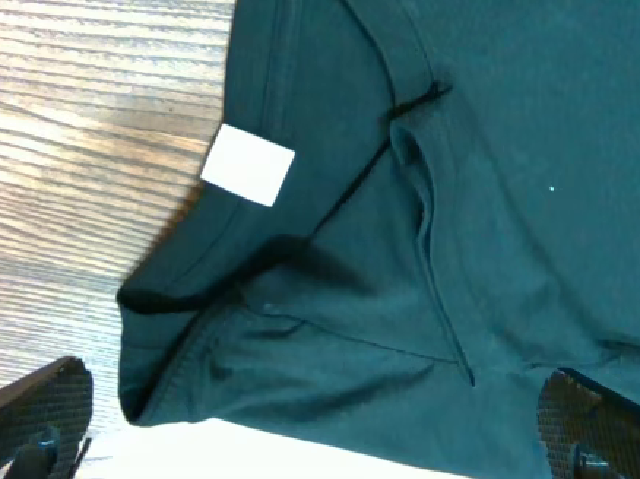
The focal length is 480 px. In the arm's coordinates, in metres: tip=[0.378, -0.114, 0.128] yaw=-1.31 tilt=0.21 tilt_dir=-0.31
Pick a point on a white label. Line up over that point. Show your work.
White label: pixel (247, 164)
Going straight down, the gripper lands at: (284, 208)
Error right in the picture ≈ -0.017 m
Error up in the picture ≈ 0.022 m
Picture right, in the arm's axes = (cos(yaw), sin(yaw)) = (cos(-1.31), sin(-1.31)) = (0.258, -0.966)
Picture up, in the arm's axes = (-sin(yaw), cos(yaw)) = (0.966, 0.258)
Move = error right · picture right + error up · picture up = -0.017 · (0.258, -0.966) + 0.022 · (0.966, 0.258) = (0.017, 0.022) m
Goal = tip + move = (0.378, -0.114) + (0.017, 0.022) = (0.395, -0.092) m
Length of the move = √(0.017² + 0.022²) = 0.028 m
Already lined up (within 0.02 m)? 0.028 ≥ 0.02, so no
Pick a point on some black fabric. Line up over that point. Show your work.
Black fabric: pixel (519, 228)
Going straight down, the gripper lands at: (284, 208)
Error right in the picture ≈ 0.117 m
Error up in the picture ≈ -0.012 m
Picture right, in the arm's axes = (cos(yaw), sin(yaw)) = (cos(-1.31), sin(-1.31)) = (0.258, -0.966)
Picture up, in the arm's axes = (-sin(yaw), cos(yaw)) = (0.966, 0.258)
Move = error right · picture right + error up · picture up = 0.117 · (0.258, -0.966) + (-0.012) · (0.966, 0.258) = (0.019, -0.116) m
Goal = tip + move = (0.378, -0.114) + (0.019, -0.116) = (0.397, -0.230) m
Length of the move = √(0.019² + (-0.116)²) = 0.118 m
Already lined up (within 0.02 m)? 0.118 ≥ 0.02, so no
